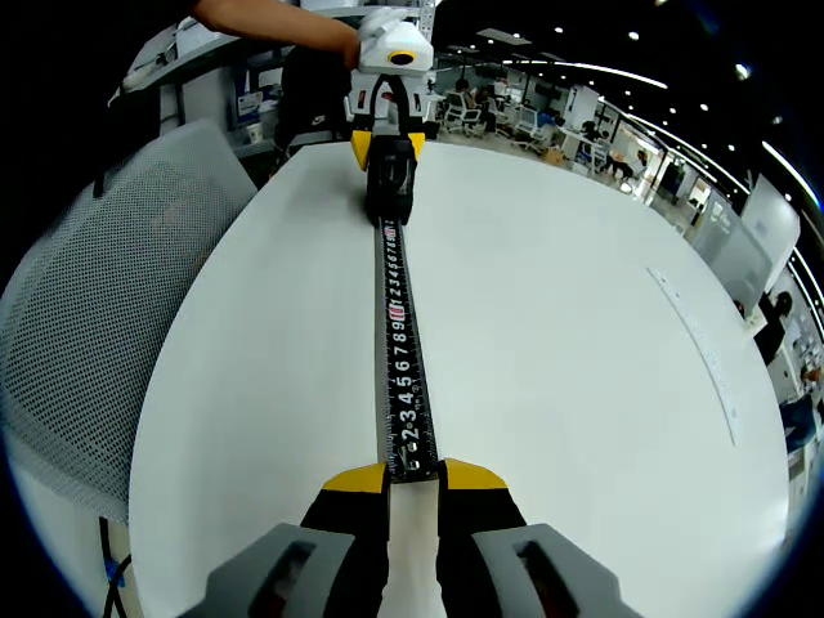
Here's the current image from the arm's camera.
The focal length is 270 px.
Do you know how wide the tape measure at x=402, y=379 is in centimetres?
2.6 centimetres, roughly.
Can you tell how far the tape measure at x=402, y=379 is from the camera in centimetres?
About 15.1 centimetres from the camera.
